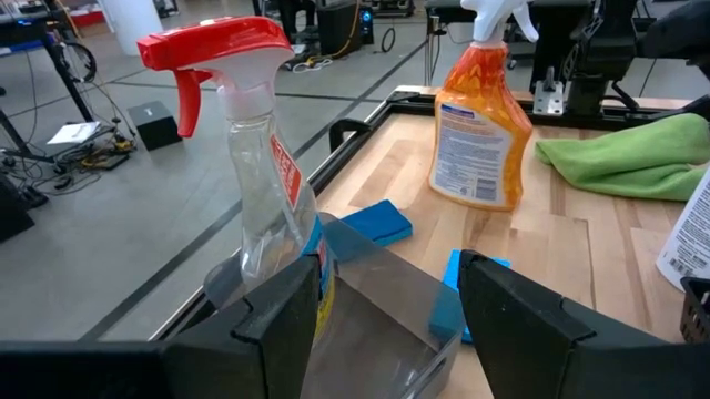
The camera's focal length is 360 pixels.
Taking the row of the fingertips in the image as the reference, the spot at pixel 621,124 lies above it.
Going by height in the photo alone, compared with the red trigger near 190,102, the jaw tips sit lower.
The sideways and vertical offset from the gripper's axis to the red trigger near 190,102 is 10.7 cm left and 4.0 cm up.
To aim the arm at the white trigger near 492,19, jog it 12.9 cm right and 10.9 cm up.
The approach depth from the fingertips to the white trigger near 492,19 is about 32.0 cm.
